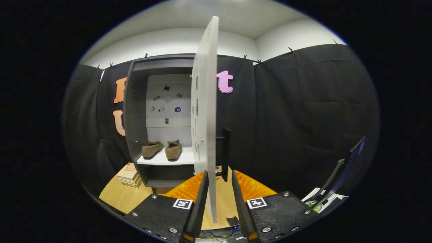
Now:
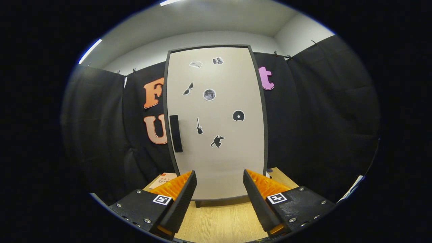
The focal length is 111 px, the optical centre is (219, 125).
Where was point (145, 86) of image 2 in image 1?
[117, 81]
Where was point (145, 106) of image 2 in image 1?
[114, 101]
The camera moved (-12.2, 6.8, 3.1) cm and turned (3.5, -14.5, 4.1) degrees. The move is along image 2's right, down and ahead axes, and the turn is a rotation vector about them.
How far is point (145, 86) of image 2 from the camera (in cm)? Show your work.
Same point in image 1: (117, 81)
Lens distortion: too large to triangulate
Estimated depth ≈ 86.9 cm
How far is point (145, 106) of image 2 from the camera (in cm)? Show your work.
Same point in image 1: (114, 101)
Lens distortion: too large to triangulate
Estimated depth ≈ 87.5 cm
